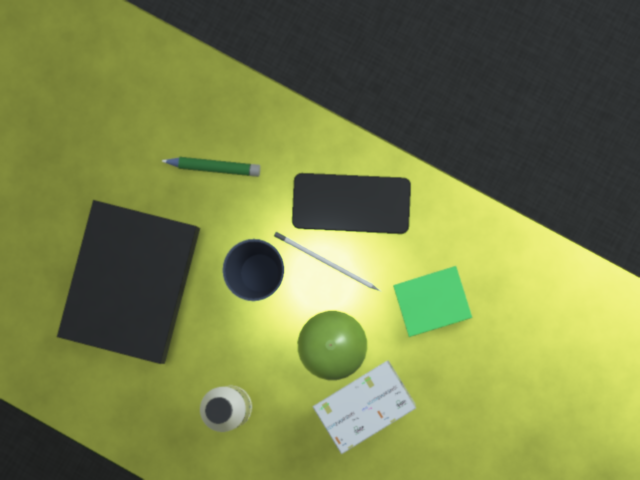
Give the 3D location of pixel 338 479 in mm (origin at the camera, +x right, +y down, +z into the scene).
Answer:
(22, 286, 1974)

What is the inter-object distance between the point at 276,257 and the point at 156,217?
153 millimetres

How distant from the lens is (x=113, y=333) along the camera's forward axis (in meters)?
1.964

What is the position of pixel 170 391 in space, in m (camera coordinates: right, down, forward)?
(-0.180, 0.183, 1.992)

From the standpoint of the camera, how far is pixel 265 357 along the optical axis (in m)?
1.989

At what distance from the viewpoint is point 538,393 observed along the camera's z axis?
1.968 meters

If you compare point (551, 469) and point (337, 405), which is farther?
point (551, 469)

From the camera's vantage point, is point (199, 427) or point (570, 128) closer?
point (199, 427)

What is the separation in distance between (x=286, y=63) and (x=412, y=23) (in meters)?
0.228

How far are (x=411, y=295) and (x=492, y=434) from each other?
0.194 m

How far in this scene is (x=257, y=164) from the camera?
1996mm

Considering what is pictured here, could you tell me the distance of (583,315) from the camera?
1.971 metres

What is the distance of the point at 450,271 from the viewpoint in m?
1.947

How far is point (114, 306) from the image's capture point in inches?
77.42

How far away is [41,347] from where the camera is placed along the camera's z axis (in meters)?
2.005

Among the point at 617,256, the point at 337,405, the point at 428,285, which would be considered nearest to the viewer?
the point at 337,405

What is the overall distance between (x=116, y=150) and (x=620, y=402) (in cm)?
67.9

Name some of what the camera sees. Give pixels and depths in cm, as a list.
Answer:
- box (365,406): 182.4 cm
- pen (325,261): 198.5 cm
